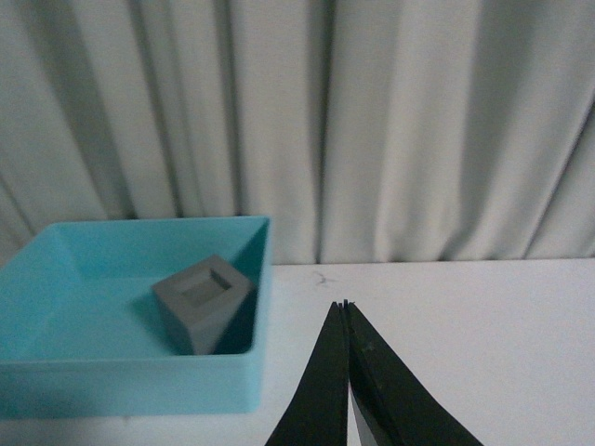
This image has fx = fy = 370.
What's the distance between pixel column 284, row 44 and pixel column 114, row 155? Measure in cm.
26.8 cm

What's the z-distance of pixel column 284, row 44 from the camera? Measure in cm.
39.7 cm

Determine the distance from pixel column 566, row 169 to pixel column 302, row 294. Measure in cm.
38.5 cm

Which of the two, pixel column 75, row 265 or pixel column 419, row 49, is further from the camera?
pixel column 75, row 265

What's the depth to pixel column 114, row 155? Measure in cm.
49.0 cm

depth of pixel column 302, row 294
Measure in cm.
52.9 cm

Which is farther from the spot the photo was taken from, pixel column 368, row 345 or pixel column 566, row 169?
pixel column 566, row 169

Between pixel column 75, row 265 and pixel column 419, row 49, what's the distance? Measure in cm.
55.0 cm

